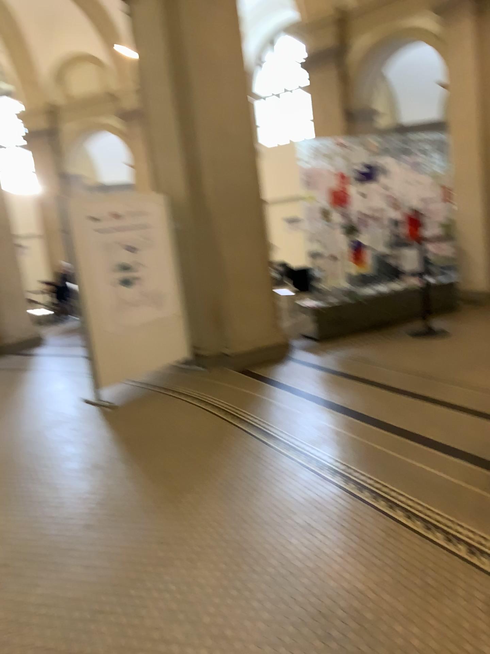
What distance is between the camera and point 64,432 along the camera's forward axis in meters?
4.49

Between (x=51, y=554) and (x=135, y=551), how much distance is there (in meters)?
0.44

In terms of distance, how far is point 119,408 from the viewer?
4930 millimetres

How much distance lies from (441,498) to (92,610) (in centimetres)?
171

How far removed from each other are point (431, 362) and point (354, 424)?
1.45 metres

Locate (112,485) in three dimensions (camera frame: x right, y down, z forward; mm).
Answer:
(-828, 992, 3383)

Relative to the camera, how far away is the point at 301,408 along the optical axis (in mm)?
4281

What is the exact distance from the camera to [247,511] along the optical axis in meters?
2.87

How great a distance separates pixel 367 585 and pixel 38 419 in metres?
3.61

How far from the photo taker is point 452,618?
77.2 inches

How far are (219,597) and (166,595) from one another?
0.77 feet

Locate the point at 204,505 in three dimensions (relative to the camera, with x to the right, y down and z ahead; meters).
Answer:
(-0.23, 0.99, 2.98)

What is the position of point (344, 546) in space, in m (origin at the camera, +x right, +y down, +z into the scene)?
(0.44, 1.00, 2.45)

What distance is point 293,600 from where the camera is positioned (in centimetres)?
215

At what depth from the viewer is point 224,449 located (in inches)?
147

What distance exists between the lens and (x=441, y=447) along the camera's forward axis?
331 centimetres

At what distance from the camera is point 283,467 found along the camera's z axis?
11.0 feet
